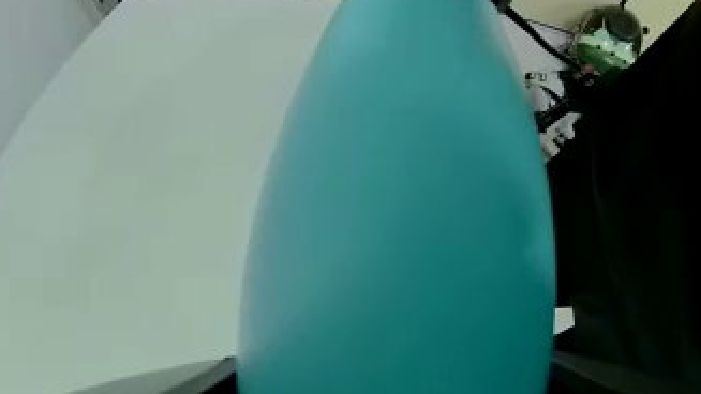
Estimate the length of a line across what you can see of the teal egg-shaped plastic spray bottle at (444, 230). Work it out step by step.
Real size ≈ 7.4 cm
Endpoints: (255, 216), (552, 239)
Size in pixels = √((552 - 255)² + (239 - 216)²) = 298 px
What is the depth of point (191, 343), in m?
0.211
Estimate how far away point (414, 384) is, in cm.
6.4
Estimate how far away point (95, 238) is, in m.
0.239
